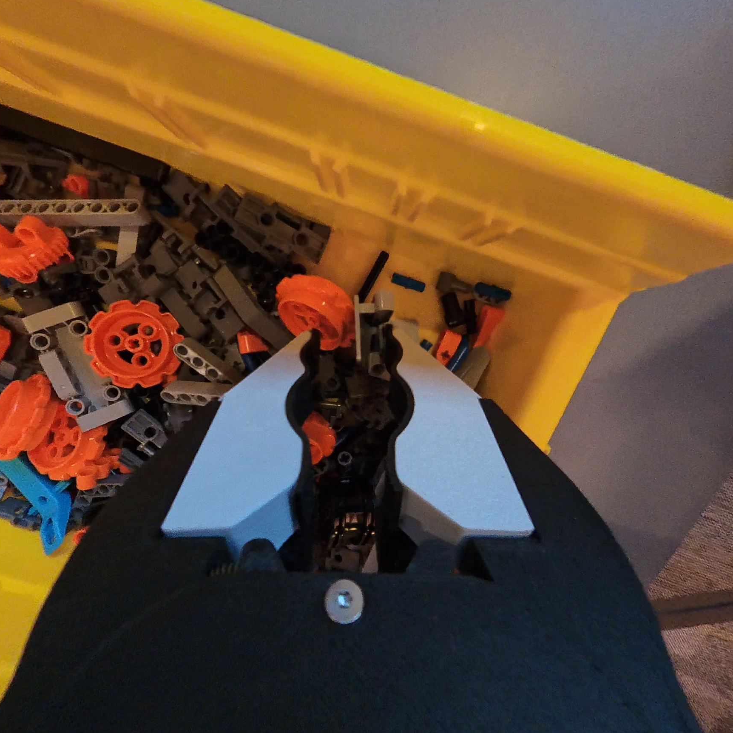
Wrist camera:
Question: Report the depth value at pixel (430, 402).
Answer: Around 0.09 m

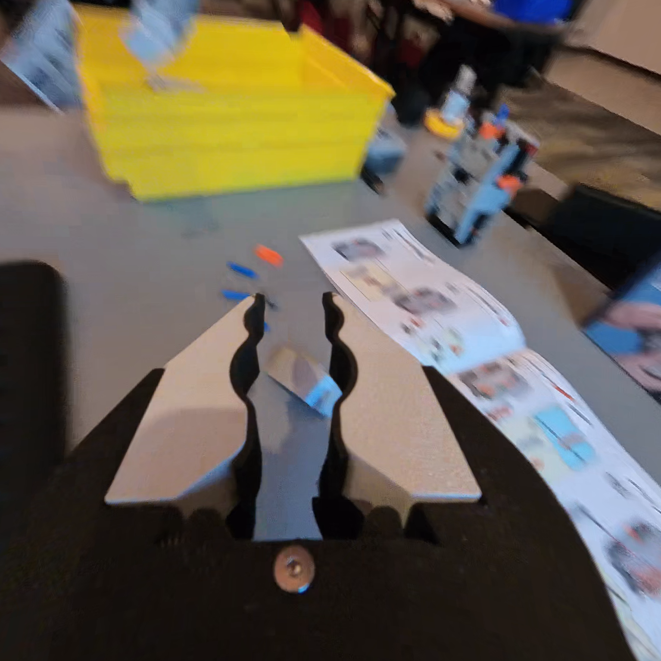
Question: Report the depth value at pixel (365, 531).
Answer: Around 0.06 m

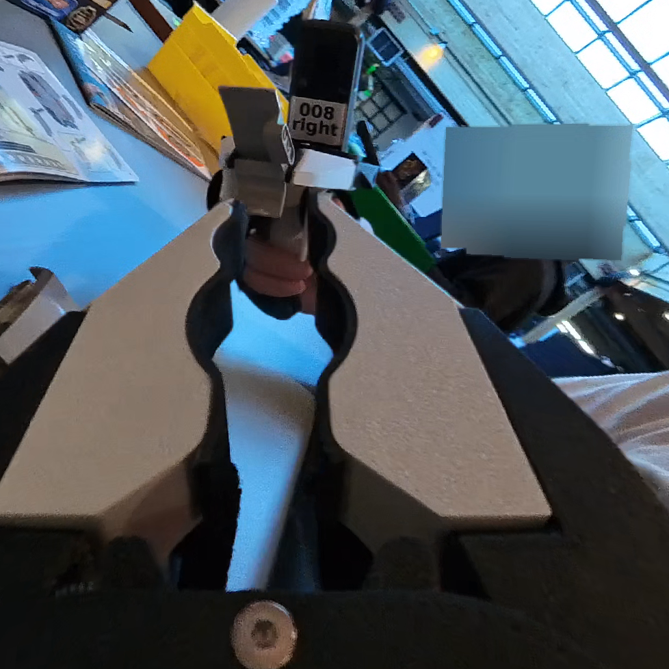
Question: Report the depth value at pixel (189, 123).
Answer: Around 0.65 m

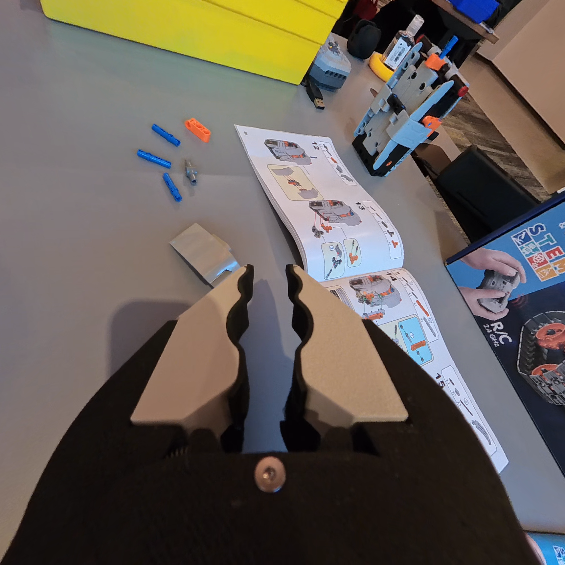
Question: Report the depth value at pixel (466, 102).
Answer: Around 3.76 m

